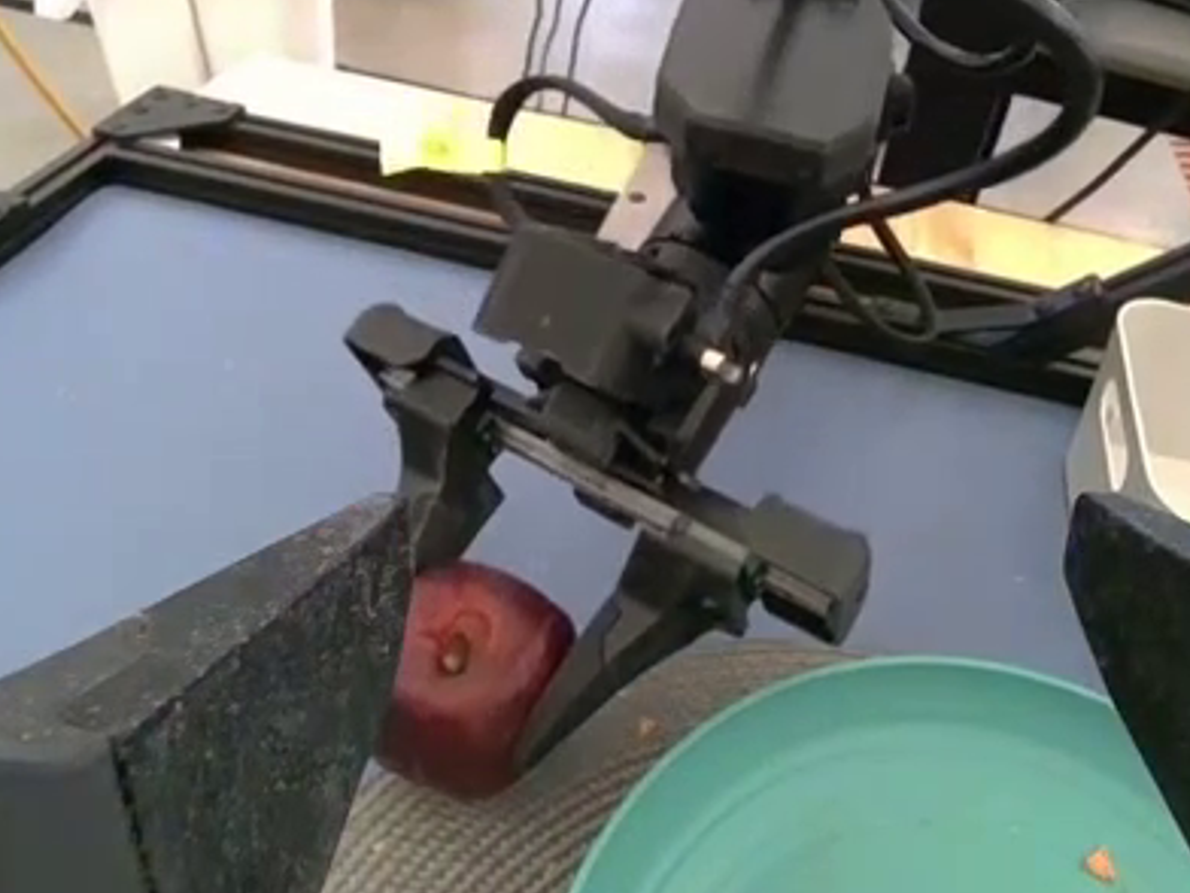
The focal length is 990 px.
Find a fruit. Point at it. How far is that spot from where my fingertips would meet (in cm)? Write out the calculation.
Where the fingertips would meet: at (746, 553), depth ≈ 11.0 cm
Fruit: at (487, 633), depth ≈ 27.7 cm
Forward = object depth − fingertip depth = 27.7 − 11.0 = 16.7 cm
Right of the fingertips ≈ -5.7 cm
Down from the fingertips ≈ 5.2 cm
Straight-line distance = √(forward² + right² + down²) = √(16.7² + (-5.7)² + 5.2²) = 18.4 cm
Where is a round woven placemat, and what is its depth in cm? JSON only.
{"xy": [441, 858], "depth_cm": 29.4}
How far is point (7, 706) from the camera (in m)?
0.061
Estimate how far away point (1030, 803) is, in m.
0.316
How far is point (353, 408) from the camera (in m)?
0.439
